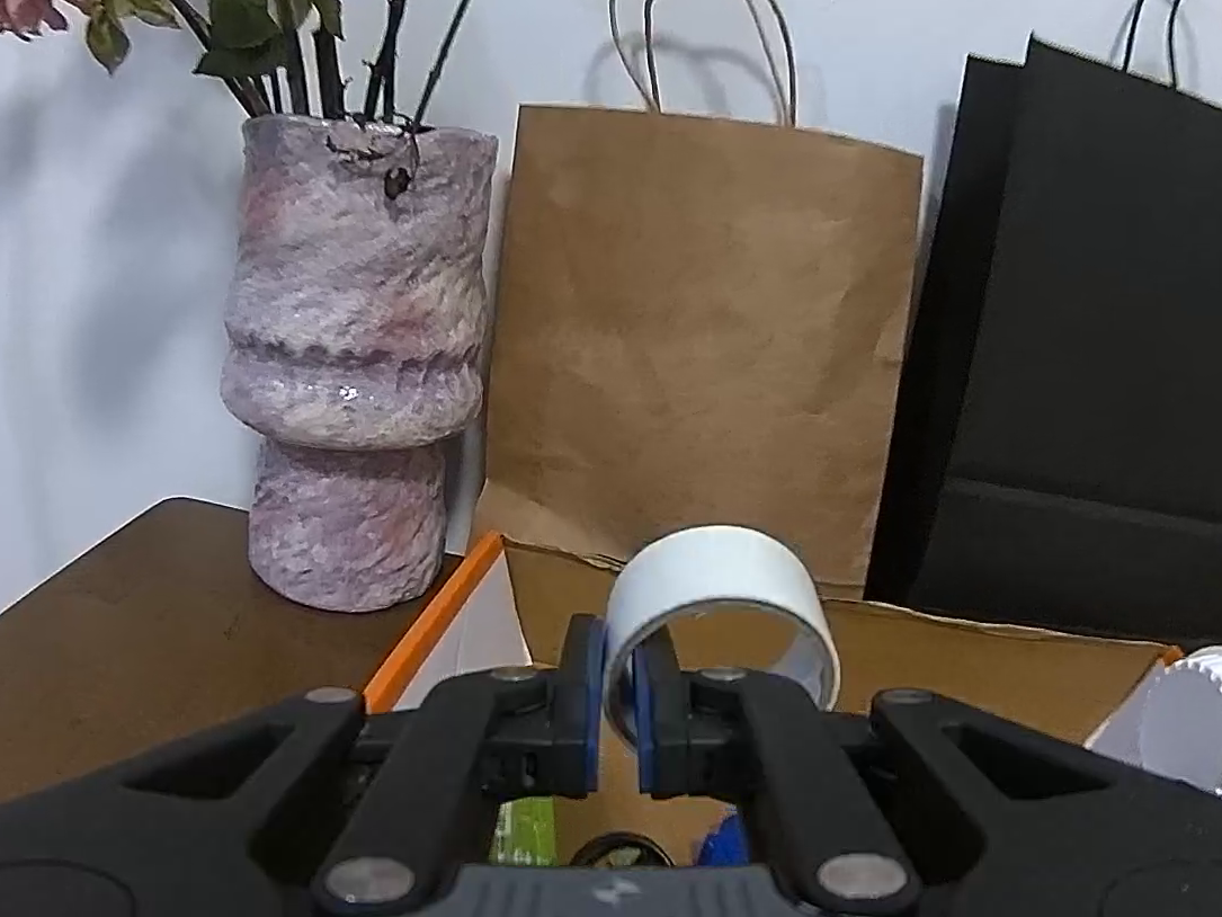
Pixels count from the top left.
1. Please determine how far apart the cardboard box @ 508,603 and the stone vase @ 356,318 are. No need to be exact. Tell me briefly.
Around 14 cm, point to point.
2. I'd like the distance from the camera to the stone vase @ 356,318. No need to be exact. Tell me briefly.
35 cm from the camera.
